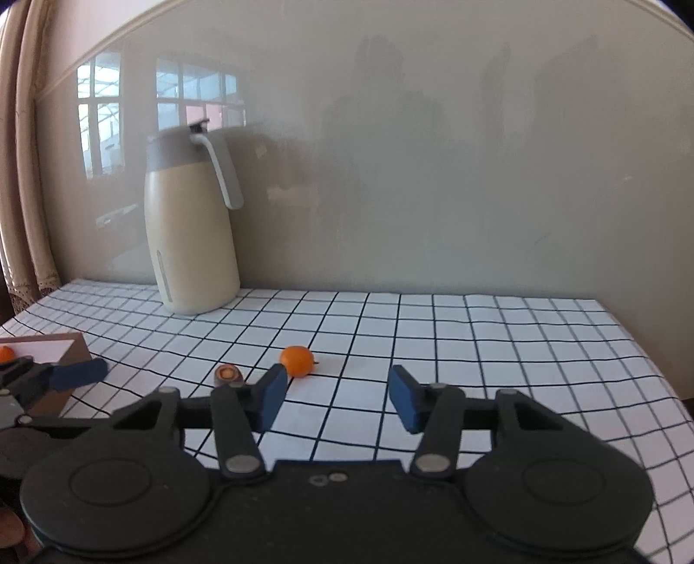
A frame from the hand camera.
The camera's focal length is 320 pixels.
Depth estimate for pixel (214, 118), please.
43.2 cm
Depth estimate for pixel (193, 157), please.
37.9 cm
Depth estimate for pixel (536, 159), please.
36.2 cm
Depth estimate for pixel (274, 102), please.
40.7 cm
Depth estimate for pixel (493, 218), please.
41.3 cm
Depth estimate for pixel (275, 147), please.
43.6 cm
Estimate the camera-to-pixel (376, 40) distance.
34.0 cm
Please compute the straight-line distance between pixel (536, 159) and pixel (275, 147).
37.7 cm
